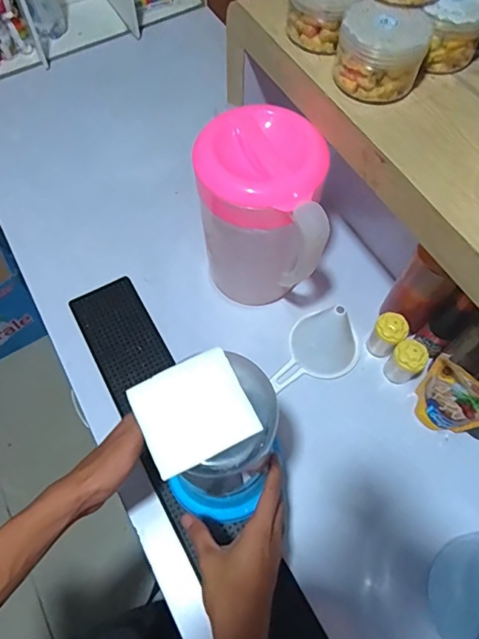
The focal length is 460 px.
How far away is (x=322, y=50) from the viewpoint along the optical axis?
517 mm

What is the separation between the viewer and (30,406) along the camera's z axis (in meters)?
1.499

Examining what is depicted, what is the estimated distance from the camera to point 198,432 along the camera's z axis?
0.366 metres

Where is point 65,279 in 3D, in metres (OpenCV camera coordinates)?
(-0.306, -0.070, 0.821)

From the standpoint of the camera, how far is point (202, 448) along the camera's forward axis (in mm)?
363

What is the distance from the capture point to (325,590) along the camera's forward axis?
566 mm

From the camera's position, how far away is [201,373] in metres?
0.378

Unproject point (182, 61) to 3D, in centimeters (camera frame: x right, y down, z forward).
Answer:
(-11.5, -52.6, 93.4)

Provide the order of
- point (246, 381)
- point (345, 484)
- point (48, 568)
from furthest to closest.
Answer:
point (48, 568), point (345, 484), point (246, 381)

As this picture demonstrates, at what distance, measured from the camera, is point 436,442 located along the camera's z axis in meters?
0.655

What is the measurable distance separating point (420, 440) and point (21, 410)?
1272 millimetres

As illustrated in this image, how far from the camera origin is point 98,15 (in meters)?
1.081

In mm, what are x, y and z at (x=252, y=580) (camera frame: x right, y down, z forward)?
(12, 232, 418)

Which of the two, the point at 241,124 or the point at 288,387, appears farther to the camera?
the point at 288,387

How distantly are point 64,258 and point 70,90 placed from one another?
36.2 centimetres

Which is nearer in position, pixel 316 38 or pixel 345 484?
pixel 316 38

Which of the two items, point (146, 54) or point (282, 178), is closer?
point (282, 178)

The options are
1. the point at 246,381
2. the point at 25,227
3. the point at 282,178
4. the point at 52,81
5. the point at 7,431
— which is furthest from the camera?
the point at 7,431

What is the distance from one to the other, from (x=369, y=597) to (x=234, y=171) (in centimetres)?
53.0

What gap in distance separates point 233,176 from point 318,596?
0.506 meters

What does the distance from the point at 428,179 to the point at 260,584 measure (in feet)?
1.340

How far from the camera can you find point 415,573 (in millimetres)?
559

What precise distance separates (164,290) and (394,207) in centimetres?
36.8
